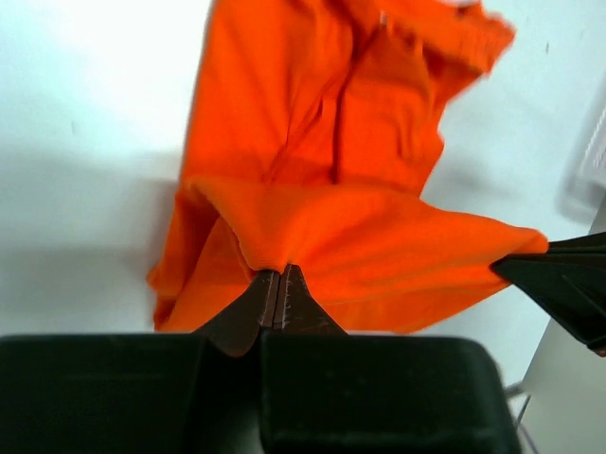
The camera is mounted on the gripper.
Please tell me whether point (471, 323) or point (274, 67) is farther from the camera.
Point (471, 323).

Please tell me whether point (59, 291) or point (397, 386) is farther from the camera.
Point (59, 291).

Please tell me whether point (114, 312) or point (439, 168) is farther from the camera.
Point (439, 168).

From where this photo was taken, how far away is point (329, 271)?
19.5 cm.

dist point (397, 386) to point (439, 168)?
34.1 cm.

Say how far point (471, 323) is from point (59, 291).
48.3 cm.

